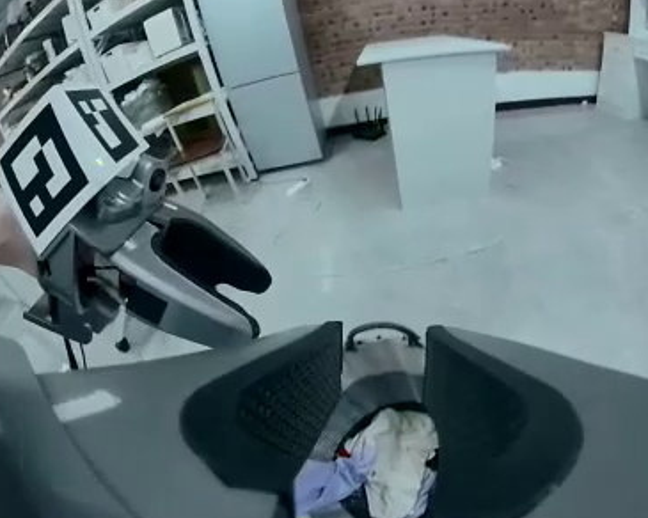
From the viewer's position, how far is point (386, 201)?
1360mm

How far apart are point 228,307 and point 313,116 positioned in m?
1.825

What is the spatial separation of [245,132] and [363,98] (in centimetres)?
101.4

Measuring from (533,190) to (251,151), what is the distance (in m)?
1.850

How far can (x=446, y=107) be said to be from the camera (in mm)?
855

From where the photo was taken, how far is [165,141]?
1950mm

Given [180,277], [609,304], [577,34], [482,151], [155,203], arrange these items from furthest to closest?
[577,34] → [482,151] → [609,304] → [155,203] → [180,277]

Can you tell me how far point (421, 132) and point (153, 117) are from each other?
1917 millimetres

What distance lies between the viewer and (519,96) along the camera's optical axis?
1.690m

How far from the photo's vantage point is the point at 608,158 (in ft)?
3.263

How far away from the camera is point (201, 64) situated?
1574 mm

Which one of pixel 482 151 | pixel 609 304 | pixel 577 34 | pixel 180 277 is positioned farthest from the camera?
pixel 577 34

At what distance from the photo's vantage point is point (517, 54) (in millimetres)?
1441

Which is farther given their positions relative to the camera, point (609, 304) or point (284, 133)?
point (284, 133)

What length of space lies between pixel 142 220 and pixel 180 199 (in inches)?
87.31

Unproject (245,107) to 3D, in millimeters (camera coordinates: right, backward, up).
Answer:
(-563, -1616, 974)

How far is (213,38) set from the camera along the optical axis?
1.291 metres

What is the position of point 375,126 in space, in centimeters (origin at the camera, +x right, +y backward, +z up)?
(40.8, -204.9, 111.4)

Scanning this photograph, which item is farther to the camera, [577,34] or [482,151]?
[577,34]

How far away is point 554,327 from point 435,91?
947 millimetres

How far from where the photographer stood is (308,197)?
1.596 metres

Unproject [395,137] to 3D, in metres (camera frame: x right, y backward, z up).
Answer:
(0.281, -0.992, 0.497)

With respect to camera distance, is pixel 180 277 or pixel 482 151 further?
pixel 482 151
